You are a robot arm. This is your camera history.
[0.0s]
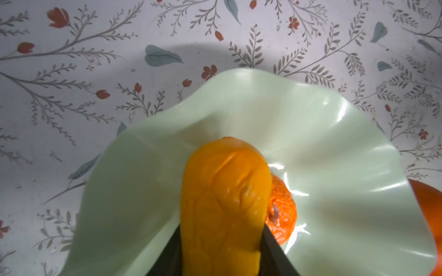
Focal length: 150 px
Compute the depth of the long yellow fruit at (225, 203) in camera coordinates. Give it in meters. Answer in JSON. {"answer_m": 0.06}
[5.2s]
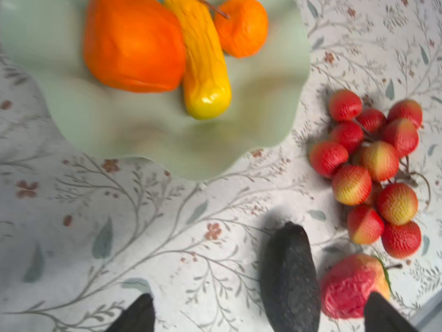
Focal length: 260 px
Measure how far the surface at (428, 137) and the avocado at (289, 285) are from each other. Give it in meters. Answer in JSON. {"answer_m": 0.31}
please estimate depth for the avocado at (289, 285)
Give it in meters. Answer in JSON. {"answer_m": 0.20}
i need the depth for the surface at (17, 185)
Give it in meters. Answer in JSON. {"answer_m": 0.22}
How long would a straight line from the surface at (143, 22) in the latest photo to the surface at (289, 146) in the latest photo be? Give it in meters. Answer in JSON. {"answer_m": 0.18}
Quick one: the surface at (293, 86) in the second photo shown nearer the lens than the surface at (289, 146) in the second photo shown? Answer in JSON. {"answer": true}
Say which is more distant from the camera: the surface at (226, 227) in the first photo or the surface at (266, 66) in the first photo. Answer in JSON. {"answer": "surface at (266, 66) in the first photo"}
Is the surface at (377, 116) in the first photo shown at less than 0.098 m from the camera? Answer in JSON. {"answer": false}
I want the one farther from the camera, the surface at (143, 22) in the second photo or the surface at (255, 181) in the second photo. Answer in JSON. {"answer": "surface at (255, 181) in the second photo"}
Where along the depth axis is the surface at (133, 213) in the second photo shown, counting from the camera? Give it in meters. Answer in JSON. {"answer_m": 0.23}
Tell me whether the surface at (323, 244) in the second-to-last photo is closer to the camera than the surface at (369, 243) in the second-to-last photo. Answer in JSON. {"answer": false}
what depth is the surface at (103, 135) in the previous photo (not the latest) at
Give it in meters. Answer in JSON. {"answer_m": 0.13}
